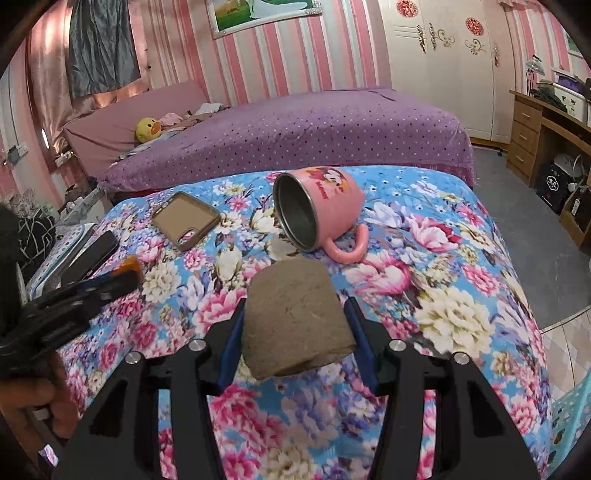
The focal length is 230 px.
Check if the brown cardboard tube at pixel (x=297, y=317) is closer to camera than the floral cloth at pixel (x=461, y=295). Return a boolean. True
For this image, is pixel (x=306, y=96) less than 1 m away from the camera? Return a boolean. False
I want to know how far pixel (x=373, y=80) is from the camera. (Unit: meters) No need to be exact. Its depth is about 2.03 m.
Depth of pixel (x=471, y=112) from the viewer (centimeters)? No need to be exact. Depth: 149 cm.
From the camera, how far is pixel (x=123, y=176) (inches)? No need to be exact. Looks like 41 in.
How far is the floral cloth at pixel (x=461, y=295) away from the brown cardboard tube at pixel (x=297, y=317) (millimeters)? Looks like 142 mm.
